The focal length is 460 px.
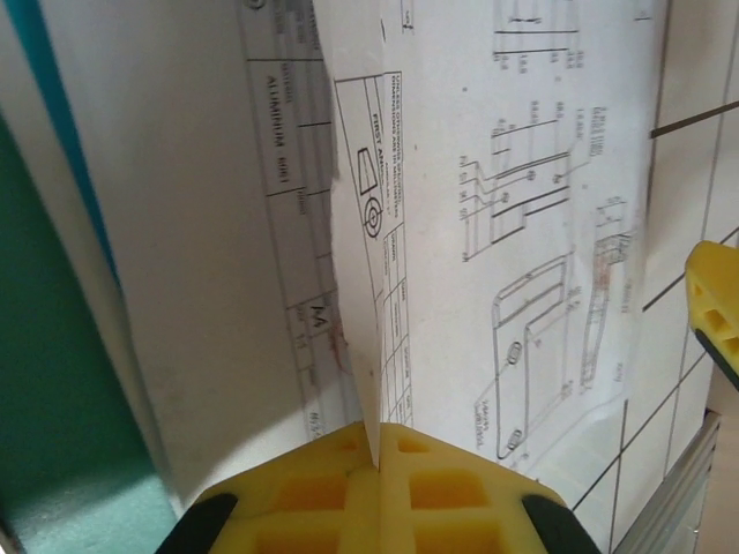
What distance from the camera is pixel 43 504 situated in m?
0.083

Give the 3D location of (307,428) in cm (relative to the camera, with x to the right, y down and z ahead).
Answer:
(-1.5, 3.8, 11.5)

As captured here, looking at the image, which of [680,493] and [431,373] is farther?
[680,493]

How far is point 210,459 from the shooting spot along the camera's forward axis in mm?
100

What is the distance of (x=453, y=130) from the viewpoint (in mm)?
123

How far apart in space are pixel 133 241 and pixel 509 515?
0.076 metres

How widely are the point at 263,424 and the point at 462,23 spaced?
113mm

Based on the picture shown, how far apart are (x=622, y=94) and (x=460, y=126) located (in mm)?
110

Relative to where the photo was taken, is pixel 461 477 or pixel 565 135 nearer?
pixel 461 477

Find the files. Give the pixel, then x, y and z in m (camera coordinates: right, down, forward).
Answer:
[508, 231], at (0.047, -0.016, 0.151)

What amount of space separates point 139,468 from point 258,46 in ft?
0.285

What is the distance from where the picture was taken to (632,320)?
9.86 inches

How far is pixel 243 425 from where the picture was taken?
0.102 meters

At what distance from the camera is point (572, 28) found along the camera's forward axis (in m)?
0.155

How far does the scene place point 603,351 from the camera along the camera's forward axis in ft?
0.748

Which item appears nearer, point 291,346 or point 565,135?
point 291,346

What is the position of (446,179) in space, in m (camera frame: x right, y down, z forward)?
(0.021, -0.027, 0.124)

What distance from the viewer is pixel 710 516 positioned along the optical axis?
53.3cm
